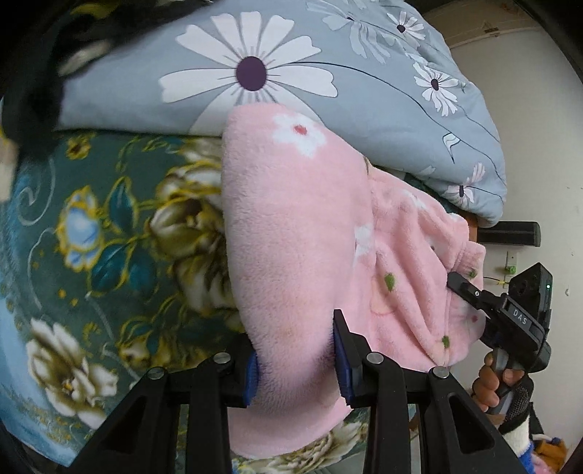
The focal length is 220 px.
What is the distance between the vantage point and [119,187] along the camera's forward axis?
0.16 meters

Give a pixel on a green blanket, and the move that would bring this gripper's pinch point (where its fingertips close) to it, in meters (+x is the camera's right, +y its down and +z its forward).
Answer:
(109, 236), offset (-0.176, -0.047, 0.031)

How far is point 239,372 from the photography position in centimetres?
6.6

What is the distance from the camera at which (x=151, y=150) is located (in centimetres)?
17.3

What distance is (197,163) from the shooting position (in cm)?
19.6

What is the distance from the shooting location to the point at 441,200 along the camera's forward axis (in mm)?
352

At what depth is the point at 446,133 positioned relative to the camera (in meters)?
0.27

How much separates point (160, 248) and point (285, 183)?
156mm

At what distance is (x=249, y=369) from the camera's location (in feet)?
0.23

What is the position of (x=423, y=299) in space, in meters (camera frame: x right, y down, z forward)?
(0.123, 0.047, 0.181)

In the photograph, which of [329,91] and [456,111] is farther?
[456,111]

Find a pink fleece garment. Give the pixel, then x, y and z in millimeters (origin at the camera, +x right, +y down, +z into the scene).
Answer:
(291, 233), at (0, -6, 93)

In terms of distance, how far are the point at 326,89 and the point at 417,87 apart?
190 millimetres

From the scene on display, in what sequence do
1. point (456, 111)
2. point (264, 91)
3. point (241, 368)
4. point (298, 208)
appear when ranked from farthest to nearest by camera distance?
point (456, 111)
point (264, 91)
point (298, 208)
point (241, 368)

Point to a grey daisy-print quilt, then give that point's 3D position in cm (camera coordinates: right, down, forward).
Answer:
(328, 72), at (4.0, -19.7, 18.9)

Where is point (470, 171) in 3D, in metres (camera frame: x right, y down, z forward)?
(0.325, -0.141, 0.293)

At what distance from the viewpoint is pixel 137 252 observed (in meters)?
0.18

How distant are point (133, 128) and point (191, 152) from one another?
70 millimetres

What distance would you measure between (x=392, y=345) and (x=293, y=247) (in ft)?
0.47

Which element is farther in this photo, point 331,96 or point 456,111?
point 456,111
